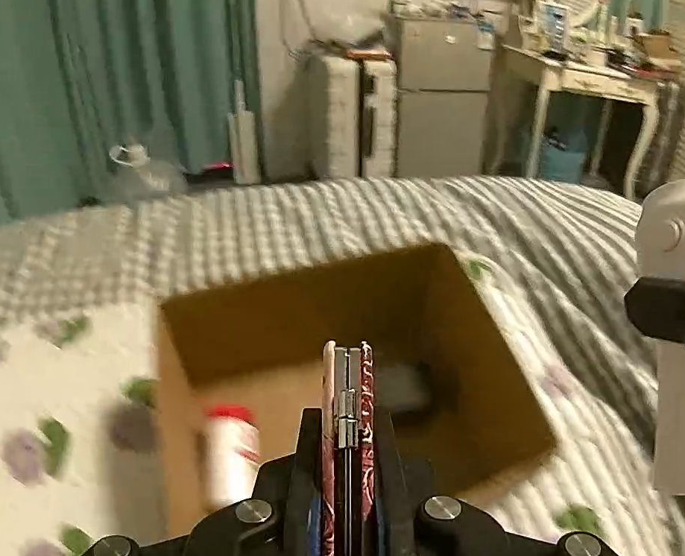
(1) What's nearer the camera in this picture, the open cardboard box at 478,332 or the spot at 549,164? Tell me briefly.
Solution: The open cardboard box at 478,332 sits closer.
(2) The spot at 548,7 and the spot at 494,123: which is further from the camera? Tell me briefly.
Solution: The more distant is the spot at 494,123.
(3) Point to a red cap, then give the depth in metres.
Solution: 232,413, 0.3 m
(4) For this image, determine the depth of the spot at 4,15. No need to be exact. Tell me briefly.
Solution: Depth: 1.1 m.
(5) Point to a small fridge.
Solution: 440,93
